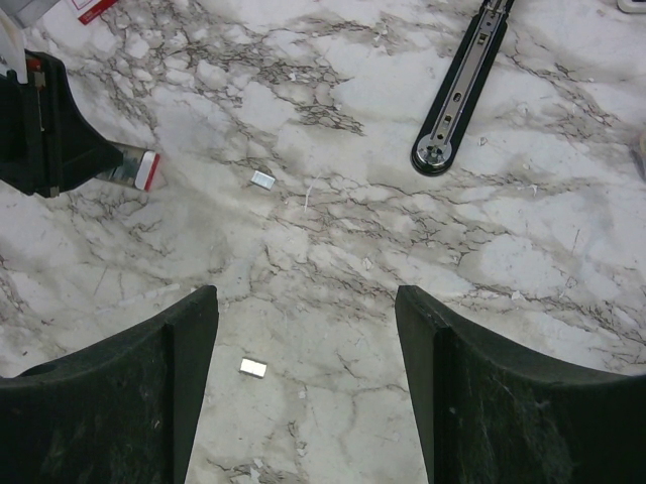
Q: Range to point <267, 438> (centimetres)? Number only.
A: 33.3
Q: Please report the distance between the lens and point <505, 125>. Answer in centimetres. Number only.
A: 33.9
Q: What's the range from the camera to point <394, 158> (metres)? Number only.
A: 0.350
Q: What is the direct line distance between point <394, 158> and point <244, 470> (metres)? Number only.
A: 0.296
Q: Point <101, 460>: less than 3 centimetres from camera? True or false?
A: false
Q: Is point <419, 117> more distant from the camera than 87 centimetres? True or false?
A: false
